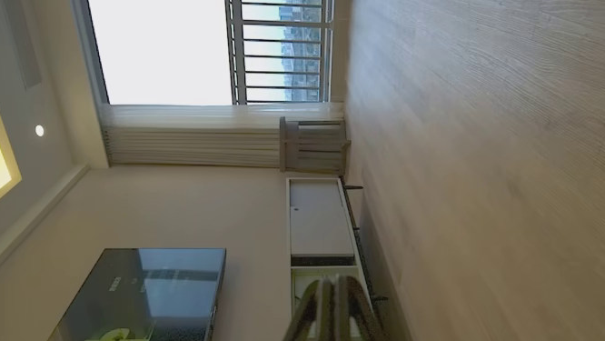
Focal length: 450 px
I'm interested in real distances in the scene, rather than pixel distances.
How distant is point (373, 166) from point (430, 85)? Tell me briefly. That's roughly 1.1 meters.
From the camera's point of view, is point (430, 85) more than 4 meters away? no
How far does the camera sit from point (406, 25)? Tell me briefly. It's roughly 2.0 meters from the lens.
